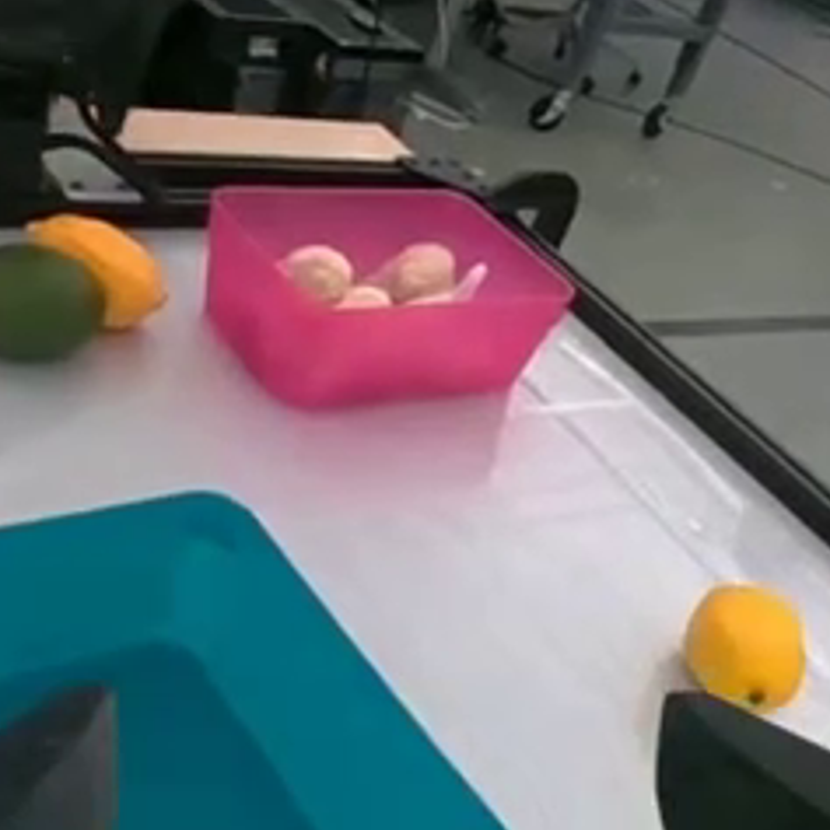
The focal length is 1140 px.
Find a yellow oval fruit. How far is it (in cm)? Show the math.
Pixel: (96, 243)
Edges: (64, 214), (148, 313)
Size in pixels = sqrt((148 - 64)**2 + (313 - 214)**2) = 130 px
Real size ~ 6.7 cm
Depth = focal length * real size / size in pixels = 1140 * 6.7 / 130 = 58.8 cm
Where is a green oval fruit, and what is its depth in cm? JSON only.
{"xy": [26, 299], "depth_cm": 54.4}
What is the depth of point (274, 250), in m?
0.658
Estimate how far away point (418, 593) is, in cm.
51.6
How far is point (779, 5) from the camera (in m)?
5.606
